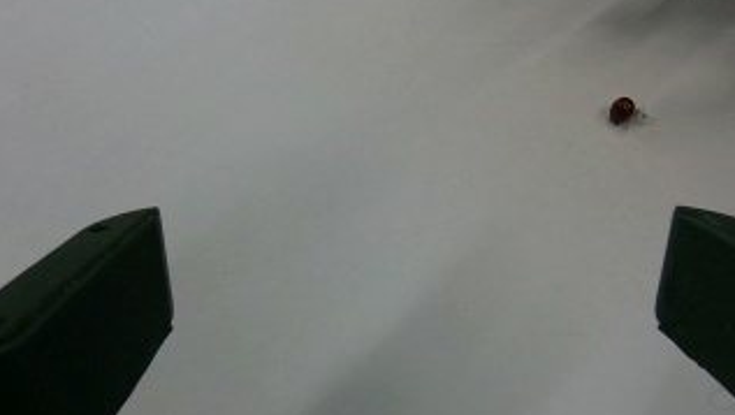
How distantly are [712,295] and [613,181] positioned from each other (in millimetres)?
130

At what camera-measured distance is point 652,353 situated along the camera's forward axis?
0.522 feet

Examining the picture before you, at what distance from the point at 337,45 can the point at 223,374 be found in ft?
0.542

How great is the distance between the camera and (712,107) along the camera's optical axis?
0.745 feet

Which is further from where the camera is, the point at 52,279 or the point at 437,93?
the point at 437,93

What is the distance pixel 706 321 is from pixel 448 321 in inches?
3.55

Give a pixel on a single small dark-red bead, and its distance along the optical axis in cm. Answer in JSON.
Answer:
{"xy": [624, 110], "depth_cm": 21.6}

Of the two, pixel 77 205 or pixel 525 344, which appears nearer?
pixel 525 344

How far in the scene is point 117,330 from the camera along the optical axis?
7.4 cm

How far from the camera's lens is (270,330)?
16.3 cm

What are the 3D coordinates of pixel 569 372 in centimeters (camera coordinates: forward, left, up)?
(15.6, -6.2, -5.1)

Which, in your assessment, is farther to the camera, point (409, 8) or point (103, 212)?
point (409, 8)

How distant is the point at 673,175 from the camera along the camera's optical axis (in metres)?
0.203

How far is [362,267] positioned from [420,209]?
0.033 meters

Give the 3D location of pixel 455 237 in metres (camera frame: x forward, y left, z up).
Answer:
(0.184, -0.032, -0.011)

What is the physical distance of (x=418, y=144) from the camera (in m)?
0.210

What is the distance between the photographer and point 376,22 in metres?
0.262

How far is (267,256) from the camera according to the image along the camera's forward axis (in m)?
0.179
